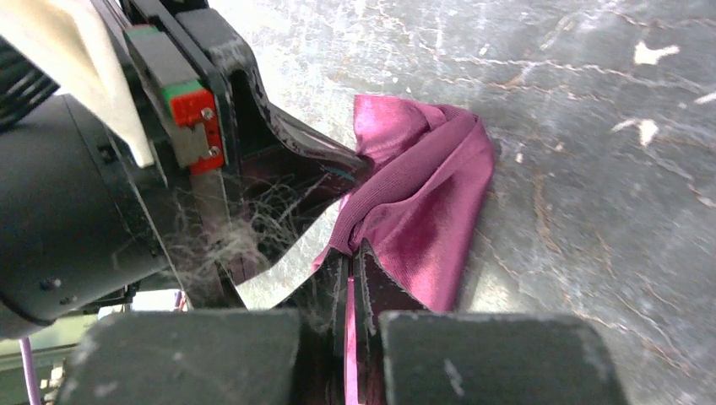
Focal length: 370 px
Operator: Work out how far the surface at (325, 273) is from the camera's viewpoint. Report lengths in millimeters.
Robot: 102
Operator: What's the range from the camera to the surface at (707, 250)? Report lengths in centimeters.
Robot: 10.5
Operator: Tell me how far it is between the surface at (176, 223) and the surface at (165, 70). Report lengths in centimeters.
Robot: 3.5
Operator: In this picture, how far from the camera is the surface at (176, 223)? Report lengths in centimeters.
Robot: 8.6
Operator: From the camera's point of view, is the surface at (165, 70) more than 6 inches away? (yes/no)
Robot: No
